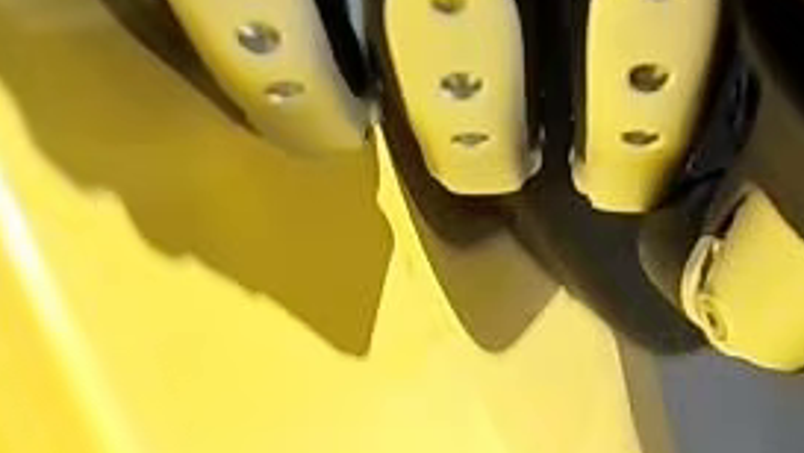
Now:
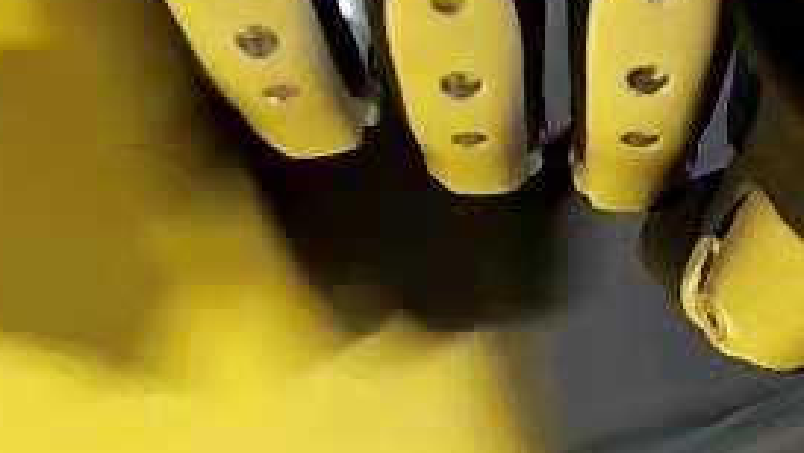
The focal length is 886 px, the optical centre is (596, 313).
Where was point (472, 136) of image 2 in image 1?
on the gripper
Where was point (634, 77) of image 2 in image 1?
on the gripper
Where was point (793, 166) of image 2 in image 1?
on the gripper
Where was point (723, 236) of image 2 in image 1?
on the gripper
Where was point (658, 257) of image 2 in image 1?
on the gripper
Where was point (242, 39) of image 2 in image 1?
on the gripper
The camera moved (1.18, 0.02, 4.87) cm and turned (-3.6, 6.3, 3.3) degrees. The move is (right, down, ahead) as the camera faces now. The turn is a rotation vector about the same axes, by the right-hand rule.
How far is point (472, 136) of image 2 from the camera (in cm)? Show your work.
Match in image 1: it moves with the camera, so can't triangulate
Depth: about 11.7 cm
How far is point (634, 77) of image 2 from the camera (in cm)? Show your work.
Match in image 1: it moves with the camera, so can't triangulate
Depth: about 10.8 cm
